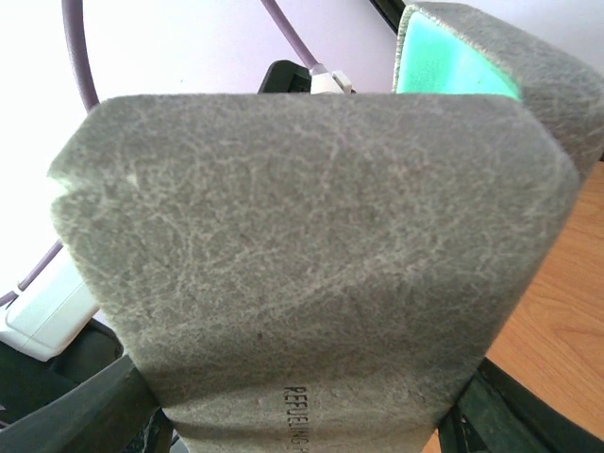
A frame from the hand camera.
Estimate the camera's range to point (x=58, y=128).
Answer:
22 inches, roughly.
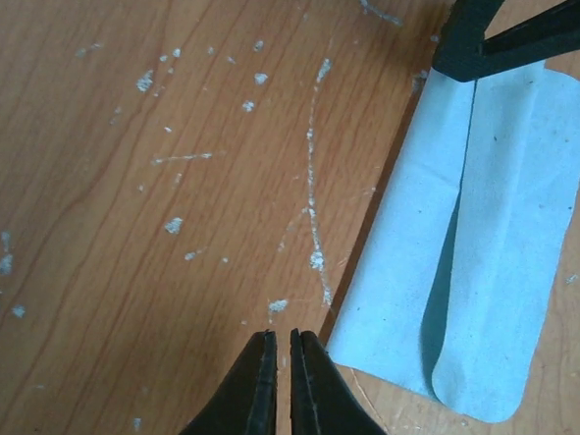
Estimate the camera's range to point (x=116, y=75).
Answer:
6 inches, roughly.
